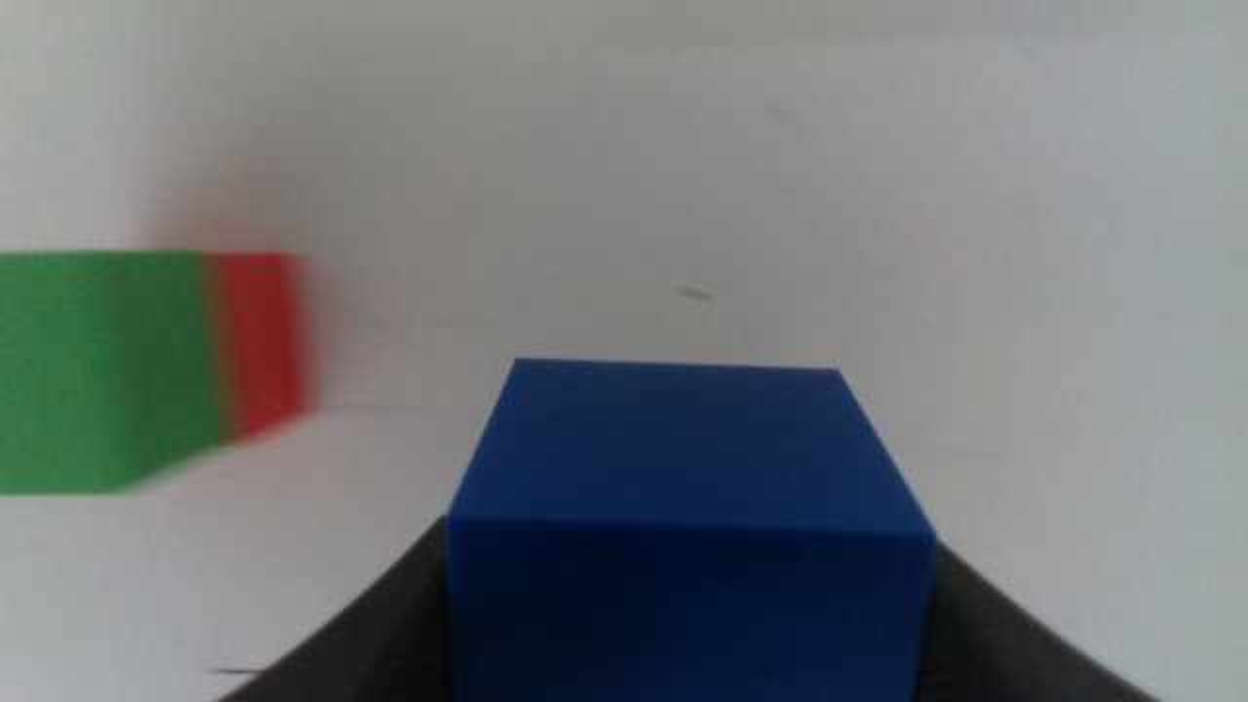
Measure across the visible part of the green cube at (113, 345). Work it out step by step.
True span ≈ 4.7 cm
Opposite edges: (113, 252), (113, 490)
Span in the image = 490 − 252 = 238 px
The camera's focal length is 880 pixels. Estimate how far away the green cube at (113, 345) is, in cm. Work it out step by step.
Depth = focal length × true span / span in the image = 880 × 4.7 / 238 = 17.4 cm
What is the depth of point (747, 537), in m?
0.104
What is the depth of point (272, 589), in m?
0.290
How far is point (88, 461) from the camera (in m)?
0.172
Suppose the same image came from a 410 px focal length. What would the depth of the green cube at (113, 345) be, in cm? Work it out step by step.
Depth = focal length × true span / span in the image = 410 × 4.7 / 238 = 8.1 cm
